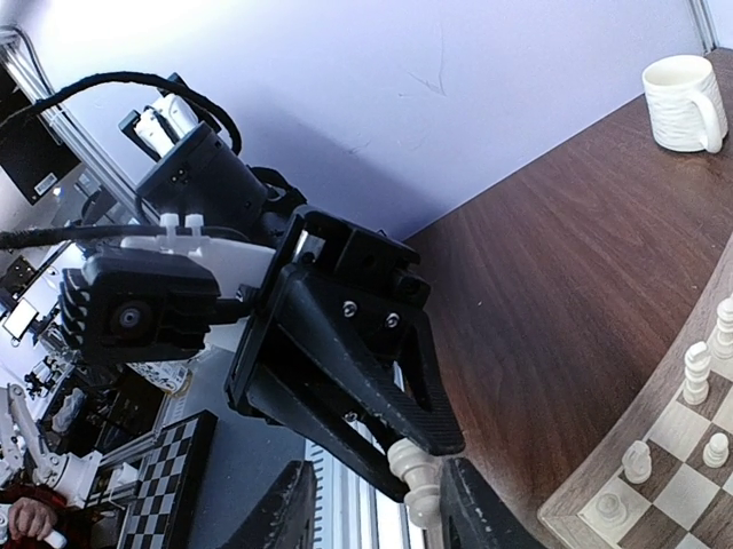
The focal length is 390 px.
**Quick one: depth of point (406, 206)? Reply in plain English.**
The camera sees point (406, 206) at a depth of 61.7 cm.

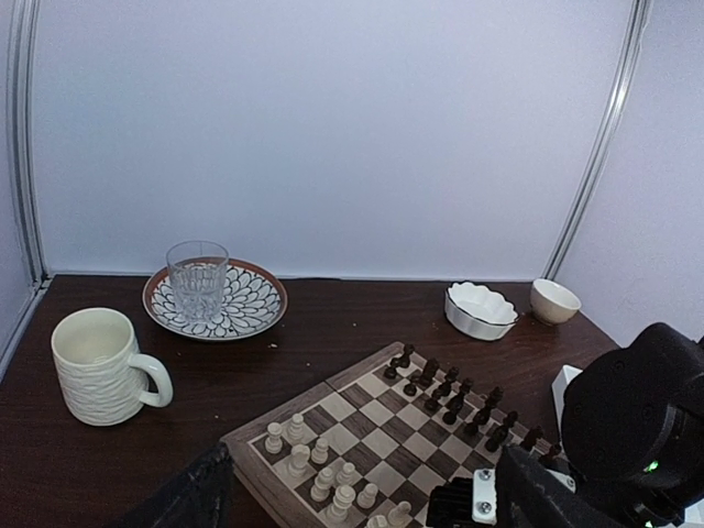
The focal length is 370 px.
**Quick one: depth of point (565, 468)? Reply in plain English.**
The camera sees point (565, 468) at a depth of 20.8 cm.

